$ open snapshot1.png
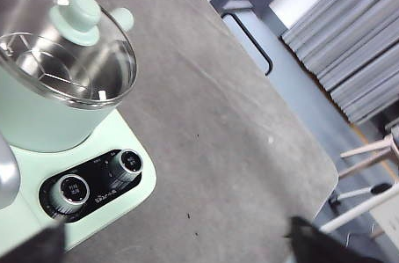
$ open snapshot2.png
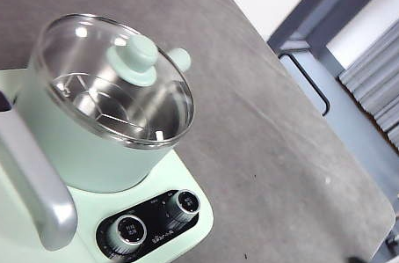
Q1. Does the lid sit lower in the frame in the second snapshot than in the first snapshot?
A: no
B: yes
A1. B: yes

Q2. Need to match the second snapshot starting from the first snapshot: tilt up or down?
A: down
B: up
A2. B: up

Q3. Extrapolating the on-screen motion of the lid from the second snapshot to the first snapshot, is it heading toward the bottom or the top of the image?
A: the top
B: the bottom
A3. A: the top

